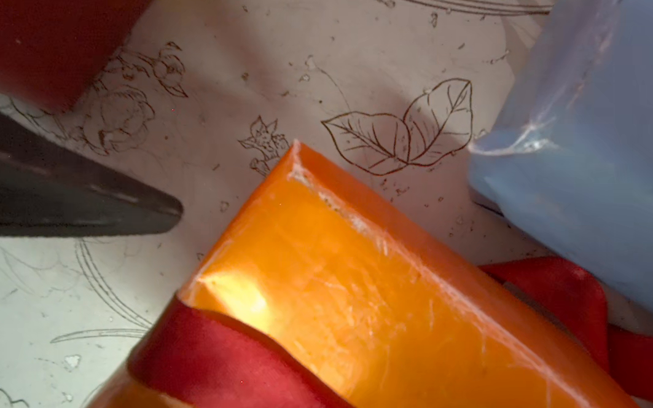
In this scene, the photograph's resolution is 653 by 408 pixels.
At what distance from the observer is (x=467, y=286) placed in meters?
0.103

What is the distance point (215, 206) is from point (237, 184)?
0.52 inches

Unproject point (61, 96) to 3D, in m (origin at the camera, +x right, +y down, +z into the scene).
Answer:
(-0.109, -0.041, 0.195)

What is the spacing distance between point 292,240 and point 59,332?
0.148 metres

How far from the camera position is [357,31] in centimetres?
18.8

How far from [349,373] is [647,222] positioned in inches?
3.14

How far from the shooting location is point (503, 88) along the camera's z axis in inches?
6.81

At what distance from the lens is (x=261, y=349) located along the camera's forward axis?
100 mm

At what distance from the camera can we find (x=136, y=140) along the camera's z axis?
0.201 meters

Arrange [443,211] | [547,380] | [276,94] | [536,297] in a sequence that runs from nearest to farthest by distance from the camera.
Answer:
[547,380] → [536,297] → [443,211] → [276,94]

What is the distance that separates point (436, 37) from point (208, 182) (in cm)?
11.6

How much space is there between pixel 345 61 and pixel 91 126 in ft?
0.384

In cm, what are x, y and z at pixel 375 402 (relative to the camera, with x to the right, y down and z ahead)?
(1.1, 4.3, 9.3)

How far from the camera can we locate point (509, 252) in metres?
0.164

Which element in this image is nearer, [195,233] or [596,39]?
[596,39]

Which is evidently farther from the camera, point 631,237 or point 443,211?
point 443,211

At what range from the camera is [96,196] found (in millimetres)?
102

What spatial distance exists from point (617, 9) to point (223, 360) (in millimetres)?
123

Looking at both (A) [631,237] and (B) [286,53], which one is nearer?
(A) [631,237]

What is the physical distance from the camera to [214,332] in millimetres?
103

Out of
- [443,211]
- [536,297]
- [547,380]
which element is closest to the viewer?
[547,380]

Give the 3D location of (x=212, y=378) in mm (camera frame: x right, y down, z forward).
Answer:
(-26, 39, 101)

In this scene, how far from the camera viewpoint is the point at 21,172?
91mm
